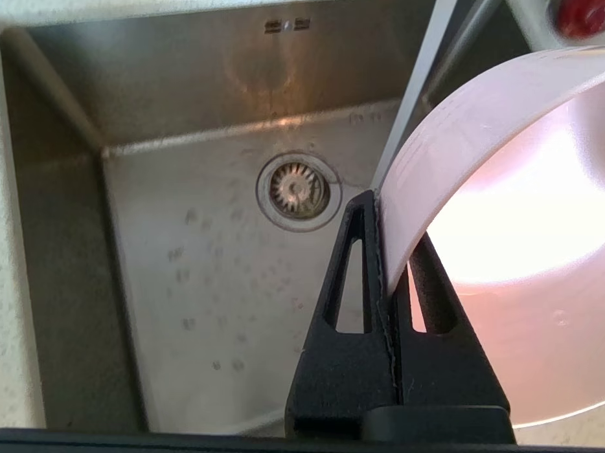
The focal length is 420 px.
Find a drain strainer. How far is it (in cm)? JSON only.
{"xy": [298, 186], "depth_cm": 58.3}
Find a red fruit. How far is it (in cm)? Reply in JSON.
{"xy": [595, 15], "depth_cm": 44.3}
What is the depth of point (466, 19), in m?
0.510
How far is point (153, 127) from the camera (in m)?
0.535
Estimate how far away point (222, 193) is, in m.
0.562
